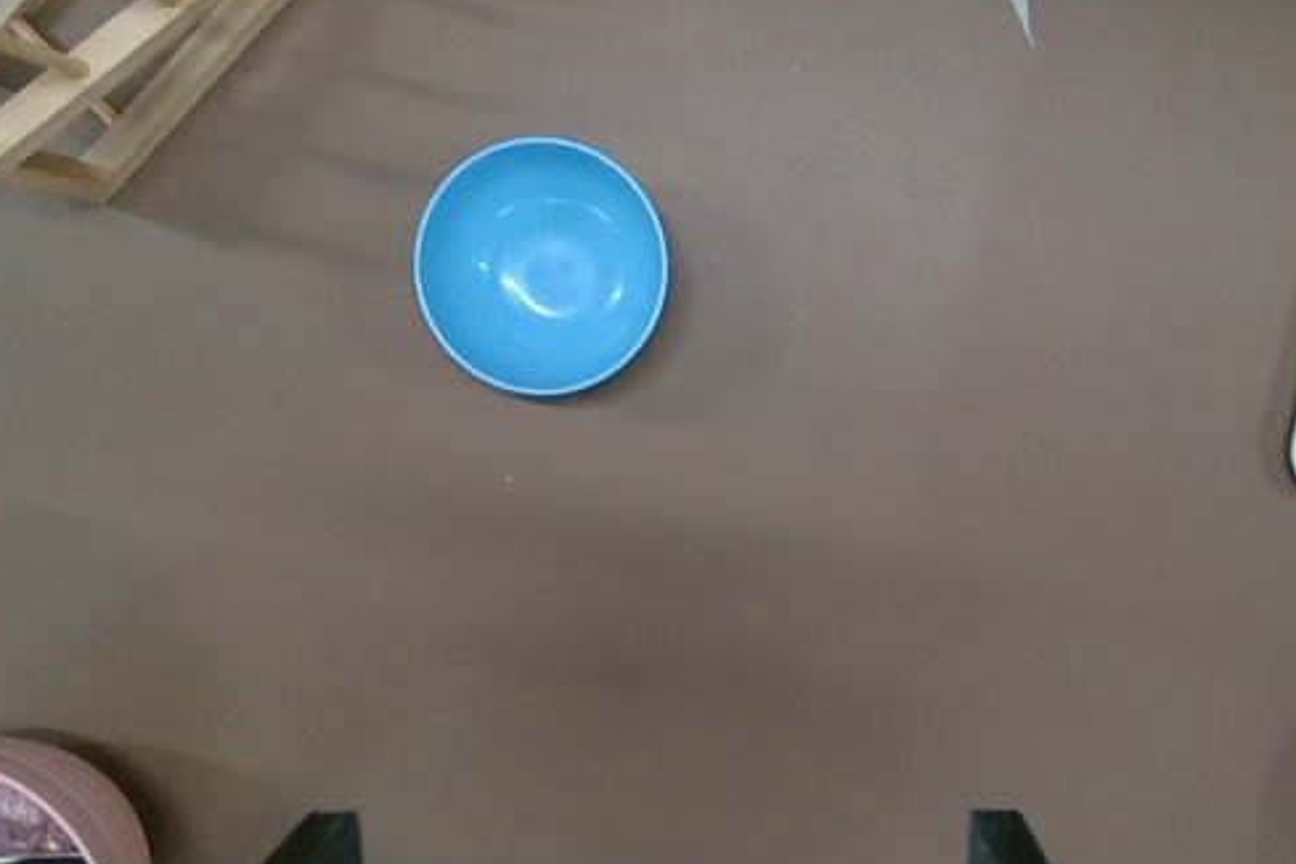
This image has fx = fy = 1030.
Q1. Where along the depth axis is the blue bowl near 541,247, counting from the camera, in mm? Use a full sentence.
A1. In this image, the depth of the blue bowl near 541,247 is roughly 573 mm.

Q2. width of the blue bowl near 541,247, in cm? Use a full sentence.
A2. The real-world width of the blue bowl near 541,247 is close to 13.4 cm.

